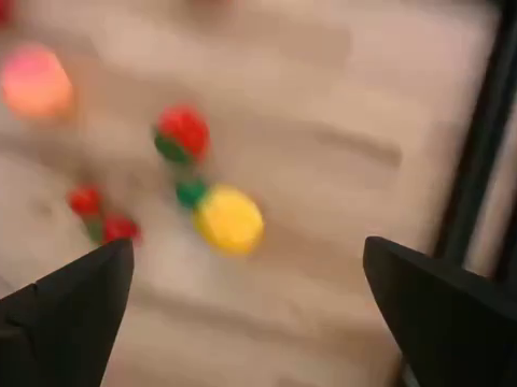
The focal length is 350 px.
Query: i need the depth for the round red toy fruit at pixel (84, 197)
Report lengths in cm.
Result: 29 centimetres.
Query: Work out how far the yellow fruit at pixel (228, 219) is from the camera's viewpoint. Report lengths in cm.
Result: I'd estimate 26 centimetres.
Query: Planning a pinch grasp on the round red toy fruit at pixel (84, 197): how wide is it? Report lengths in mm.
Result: Probably around 25 millimetres.
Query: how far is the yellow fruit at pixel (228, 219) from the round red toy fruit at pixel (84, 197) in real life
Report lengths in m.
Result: Estimated: 0.12 metres.
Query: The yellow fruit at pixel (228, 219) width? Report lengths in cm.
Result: Close to 5 centimetres.
